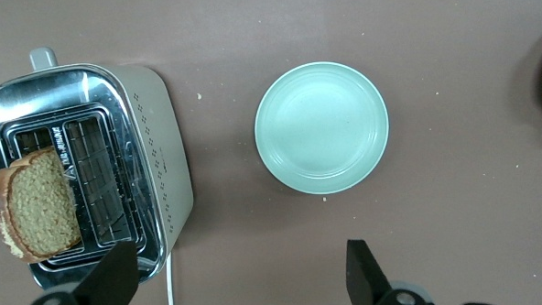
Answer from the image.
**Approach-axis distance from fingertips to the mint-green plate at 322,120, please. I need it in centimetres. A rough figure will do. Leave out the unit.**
38

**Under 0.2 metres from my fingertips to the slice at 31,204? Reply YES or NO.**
NO.

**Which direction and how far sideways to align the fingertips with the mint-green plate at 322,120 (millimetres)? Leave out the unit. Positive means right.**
97

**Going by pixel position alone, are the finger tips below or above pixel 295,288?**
Above.

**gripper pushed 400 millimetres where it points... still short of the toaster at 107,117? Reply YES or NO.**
NO.

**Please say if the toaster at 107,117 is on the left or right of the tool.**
left

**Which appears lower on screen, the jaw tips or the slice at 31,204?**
The jaw tips.

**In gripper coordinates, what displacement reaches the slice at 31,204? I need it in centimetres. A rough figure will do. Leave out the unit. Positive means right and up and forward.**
(-22, -4, 18)

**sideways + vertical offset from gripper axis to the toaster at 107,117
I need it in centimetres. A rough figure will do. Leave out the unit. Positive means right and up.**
(-15, 4)

